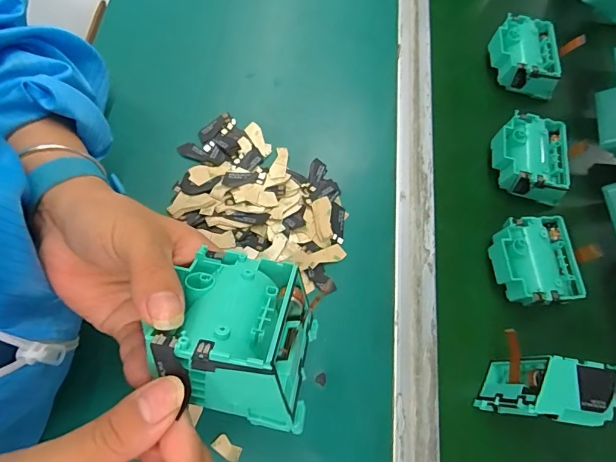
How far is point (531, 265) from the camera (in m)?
0.342
